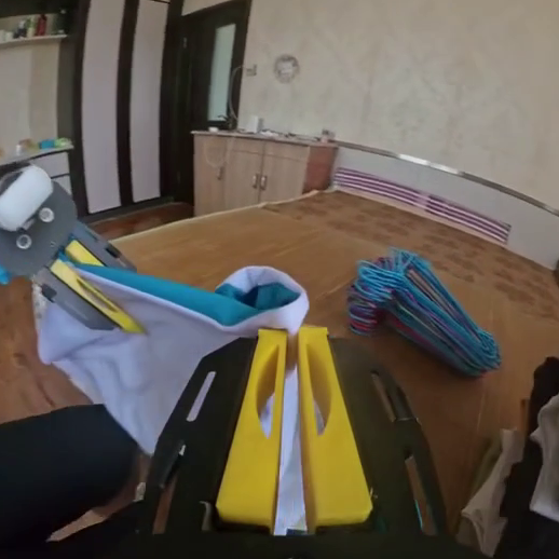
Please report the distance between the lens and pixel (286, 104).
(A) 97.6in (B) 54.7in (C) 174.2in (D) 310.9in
A

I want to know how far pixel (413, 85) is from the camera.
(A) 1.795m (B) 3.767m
A

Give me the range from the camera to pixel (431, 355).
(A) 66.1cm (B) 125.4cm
A

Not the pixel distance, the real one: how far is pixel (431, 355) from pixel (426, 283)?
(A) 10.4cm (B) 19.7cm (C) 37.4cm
B

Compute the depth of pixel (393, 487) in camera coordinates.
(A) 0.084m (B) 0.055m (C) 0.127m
B

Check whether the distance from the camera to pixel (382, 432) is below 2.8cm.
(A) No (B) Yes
A

